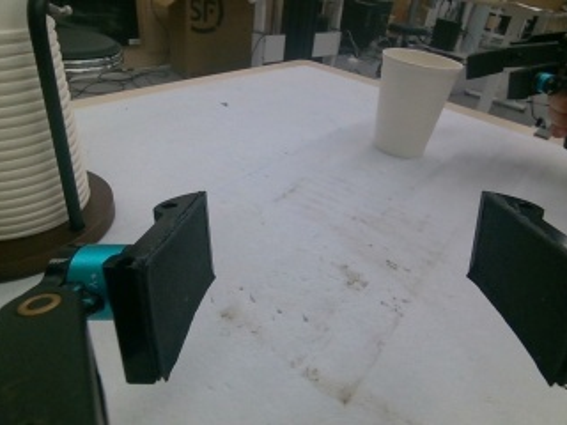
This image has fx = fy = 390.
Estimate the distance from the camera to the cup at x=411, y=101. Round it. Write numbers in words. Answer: thirteen inches
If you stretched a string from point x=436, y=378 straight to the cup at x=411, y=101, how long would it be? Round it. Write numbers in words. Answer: ten inches
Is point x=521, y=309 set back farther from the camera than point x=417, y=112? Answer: no
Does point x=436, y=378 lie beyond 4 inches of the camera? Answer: yes
